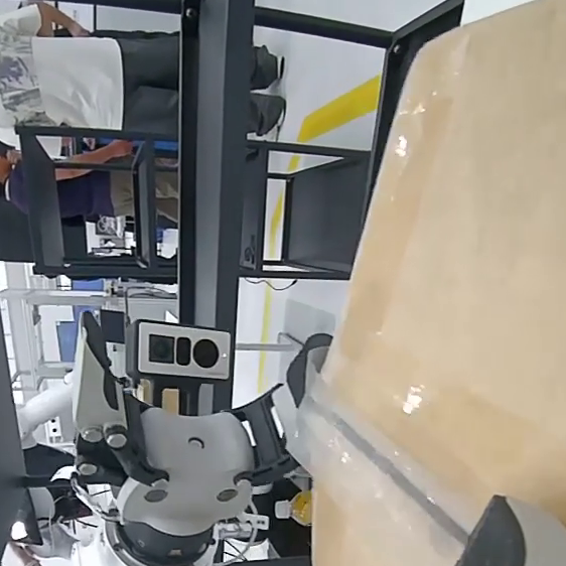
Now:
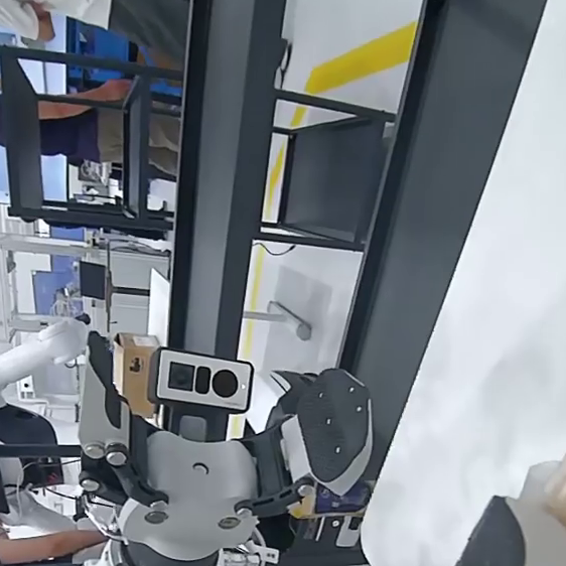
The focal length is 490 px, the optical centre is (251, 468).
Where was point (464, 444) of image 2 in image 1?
hidden
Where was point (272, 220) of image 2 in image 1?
[275, 258]
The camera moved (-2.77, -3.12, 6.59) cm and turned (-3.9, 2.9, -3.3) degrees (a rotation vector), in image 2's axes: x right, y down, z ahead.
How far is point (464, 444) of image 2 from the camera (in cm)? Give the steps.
In image 1: hidden, so can't triangulate
Estimated depth ~ 37.7 cm
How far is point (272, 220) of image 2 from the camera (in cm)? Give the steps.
In image 1: (275, 258)
Lens distortion: too large to triangulate
Estimated depth ~ 169.2 cm
